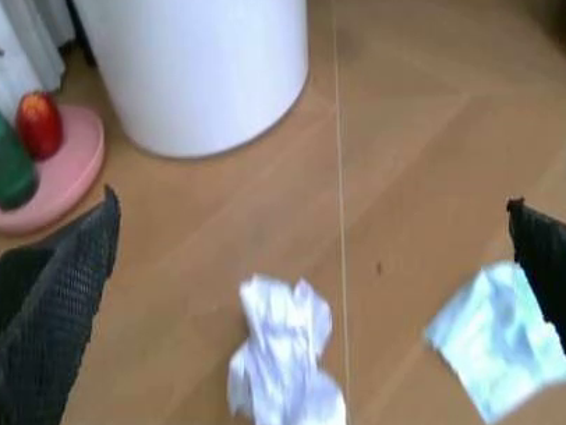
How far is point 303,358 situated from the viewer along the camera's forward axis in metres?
0.450

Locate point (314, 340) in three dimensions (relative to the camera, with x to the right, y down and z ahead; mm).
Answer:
(32, 101, 476)

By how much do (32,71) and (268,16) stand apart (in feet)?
1.401

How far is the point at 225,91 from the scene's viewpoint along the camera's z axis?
636 mm

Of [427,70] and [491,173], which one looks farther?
[427,70]

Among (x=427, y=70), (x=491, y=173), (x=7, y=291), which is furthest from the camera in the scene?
(x=427, y=70)

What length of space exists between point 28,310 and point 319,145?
60.7cm

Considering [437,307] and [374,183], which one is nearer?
[437,307]

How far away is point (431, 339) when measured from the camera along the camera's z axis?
47.8cm

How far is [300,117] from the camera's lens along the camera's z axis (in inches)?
27.91

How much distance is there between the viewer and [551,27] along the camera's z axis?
0.750 metres

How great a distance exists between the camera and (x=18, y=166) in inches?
26.32

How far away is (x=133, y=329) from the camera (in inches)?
21.09

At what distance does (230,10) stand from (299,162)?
18.4cm

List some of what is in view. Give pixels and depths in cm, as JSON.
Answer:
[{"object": "crumpled white paper wad", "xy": [283, 365], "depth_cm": 44.2}]

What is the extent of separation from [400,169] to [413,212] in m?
0.062

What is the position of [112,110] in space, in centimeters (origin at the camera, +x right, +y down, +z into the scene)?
(-30.7, -13.7, 79.7)

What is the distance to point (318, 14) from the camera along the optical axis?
0.872 meters
